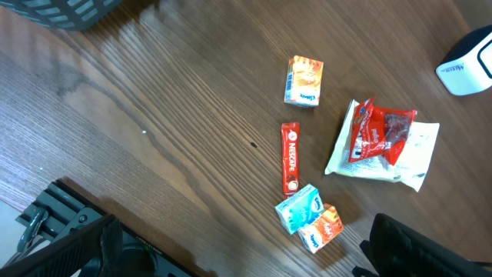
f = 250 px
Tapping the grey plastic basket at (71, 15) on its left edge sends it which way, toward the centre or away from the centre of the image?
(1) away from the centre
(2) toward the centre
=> (2)
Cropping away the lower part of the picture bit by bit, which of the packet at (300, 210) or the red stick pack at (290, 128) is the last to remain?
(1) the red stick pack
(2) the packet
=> (1)
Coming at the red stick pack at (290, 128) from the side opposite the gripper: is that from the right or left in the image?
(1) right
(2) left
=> (1)
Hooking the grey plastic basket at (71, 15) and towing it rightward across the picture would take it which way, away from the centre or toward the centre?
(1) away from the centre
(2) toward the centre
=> (2)
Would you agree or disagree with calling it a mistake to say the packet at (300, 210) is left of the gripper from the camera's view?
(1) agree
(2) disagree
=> (1)
